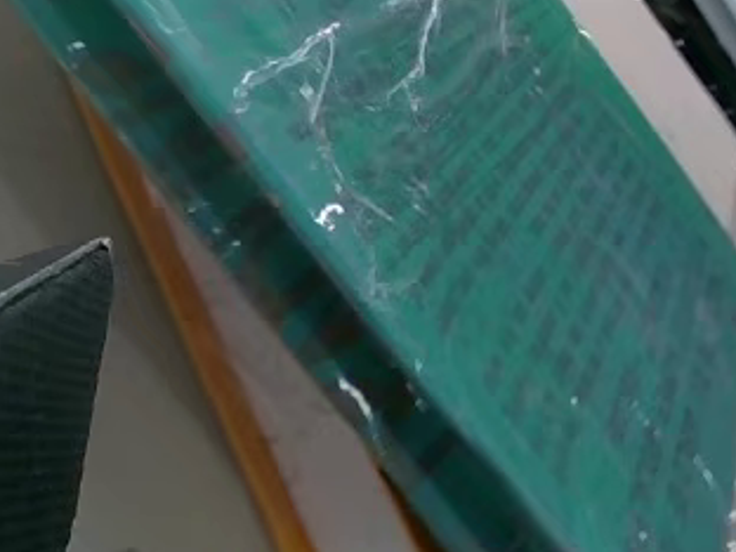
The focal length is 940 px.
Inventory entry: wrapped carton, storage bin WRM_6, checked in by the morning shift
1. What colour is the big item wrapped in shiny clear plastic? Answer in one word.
Green
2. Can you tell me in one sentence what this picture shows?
A close, blurry view of a plastic-wrapped item with rows of dark markings, with a dark ribbed gripper finger at the left edge.
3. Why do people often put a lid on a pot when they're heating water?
A lid keeps the heat in, so the water boils sooner.
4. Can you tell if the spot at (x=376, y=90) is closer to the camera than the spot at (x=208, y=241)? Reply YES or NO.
NO.
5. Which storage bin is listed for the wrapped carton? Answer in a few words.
Storage bin WRM_6
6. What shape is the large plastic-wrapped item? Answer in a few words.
Rectangular, with straight edges
